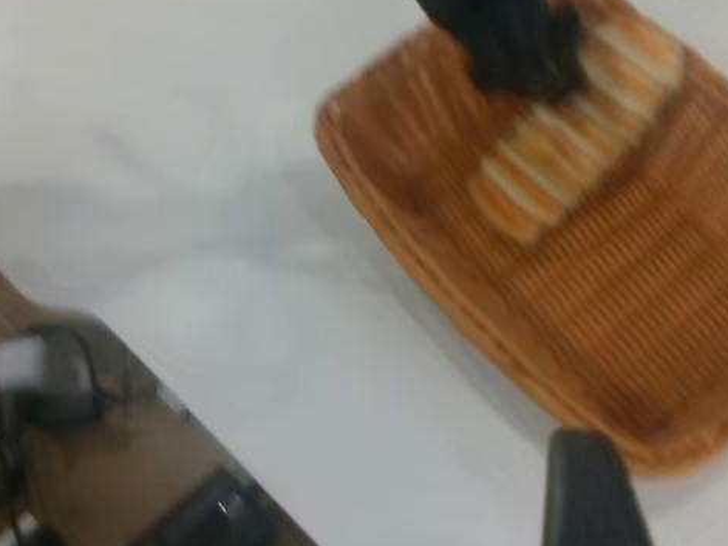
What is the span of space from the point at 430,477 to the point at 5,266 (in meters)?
0.320

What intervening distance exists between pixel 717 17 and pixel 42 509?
123.6 cm

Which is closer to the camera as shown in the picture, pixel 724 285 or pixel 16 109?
pixel 724 285

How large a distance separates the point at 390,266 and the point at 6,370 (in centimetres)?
108.6

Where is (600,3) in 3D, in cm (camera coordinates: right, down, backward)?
(13.9, -15.9, -55.3)

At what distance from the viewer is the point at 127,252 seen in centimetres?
62.9

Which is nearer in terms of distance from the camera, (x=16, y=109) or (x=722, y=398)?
(x=722, y=398)

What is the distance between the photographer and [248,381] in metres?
0.577

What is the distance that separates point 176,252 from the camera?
62.4cm

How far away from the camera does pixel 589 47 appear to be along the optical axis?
0.539 m

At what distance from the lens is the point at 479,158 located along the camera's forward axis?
605 millimetres

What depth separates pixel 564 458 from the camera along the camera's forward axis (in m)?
0.115

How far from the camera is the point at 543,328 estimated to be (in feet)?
1.808

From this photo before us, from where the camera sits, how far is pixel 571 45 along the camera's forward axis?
0.520 metres

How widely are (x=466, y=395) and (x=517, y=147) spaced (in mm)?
149

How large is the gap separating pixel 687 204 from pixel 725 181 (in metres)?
0.032

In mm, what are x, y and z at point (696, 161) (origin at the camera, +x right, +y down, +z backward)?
(196, -66, -553)

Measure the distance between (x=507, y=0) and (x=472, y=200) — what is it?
0.507ft

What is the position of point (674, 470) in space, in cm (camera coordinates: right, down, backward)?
(14.0, 8.9, -42.5)

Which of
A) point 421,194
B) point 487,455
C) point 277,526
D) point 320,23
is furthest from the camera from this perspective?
point 277,526

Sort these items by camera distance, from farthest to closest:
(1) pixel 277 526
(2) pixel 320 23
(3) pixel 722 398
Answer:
(1) pixel 277 526
(2) pixel 320 23
(3) pixel 722 398

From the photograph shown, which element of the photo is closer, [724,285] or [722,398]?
[722,398]

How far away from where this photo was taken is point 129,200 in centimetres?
64.7
